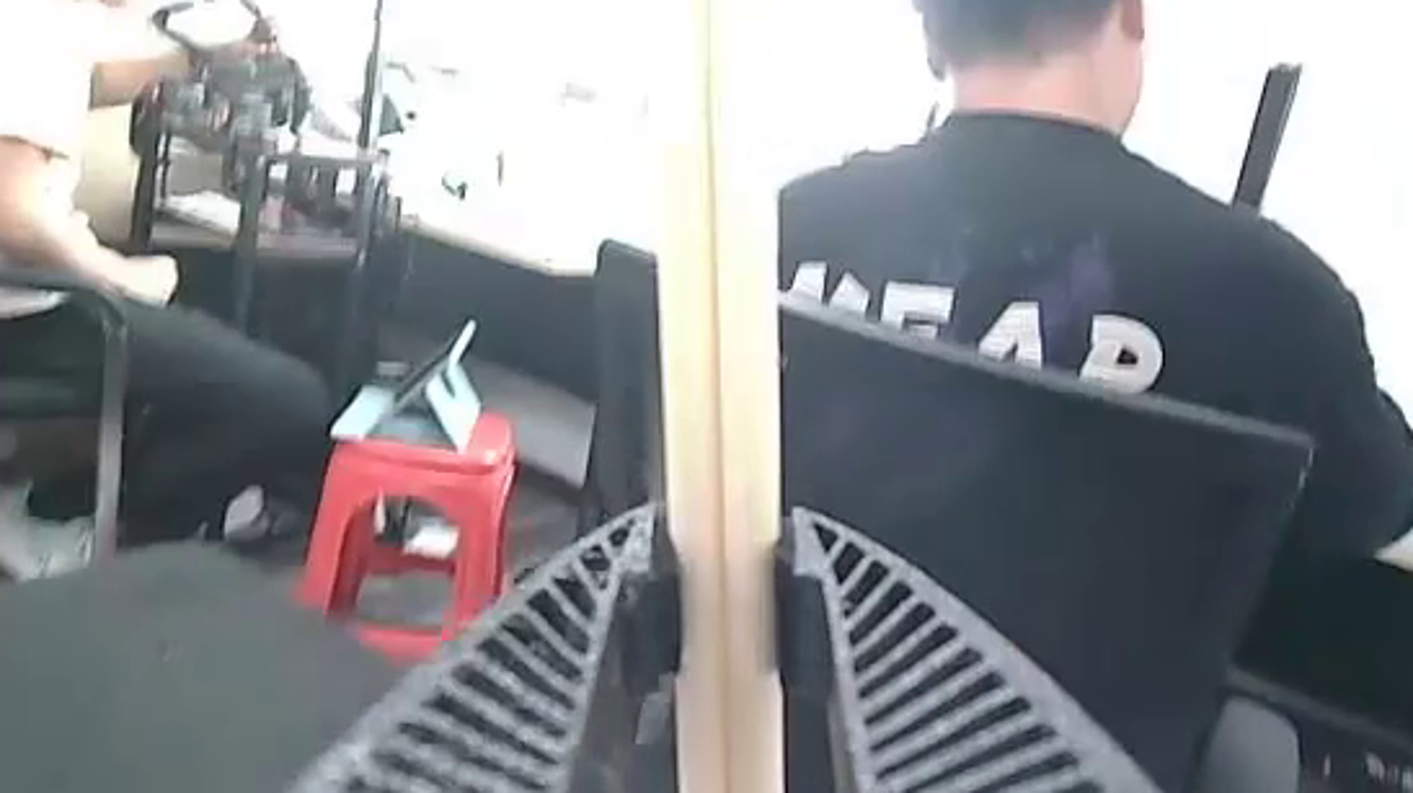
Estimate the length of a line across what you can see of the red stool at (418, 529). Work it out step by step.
True span ≈ 25.9 cm
Edge pixels: (321, 506), (502, 549)
Apparent span = √((502 − 321)² + (549 − 506)²) = 186 px
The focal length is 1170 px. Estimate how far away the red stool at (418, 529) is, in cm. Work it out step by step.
Distance from the camera = focal length × true span / apparent span = 1170 × 25.9 / 186 = 162.9 cm
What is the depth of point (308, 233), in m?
1.922
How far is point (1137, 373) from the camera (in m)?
0.755
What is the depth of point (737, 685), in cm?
13.2
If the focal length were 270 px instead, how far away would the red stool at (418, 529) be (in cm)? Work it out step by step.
Distance from the camera = focal length × true span / apparent span = 270 × 25.9 / 186 = 37.6 cm
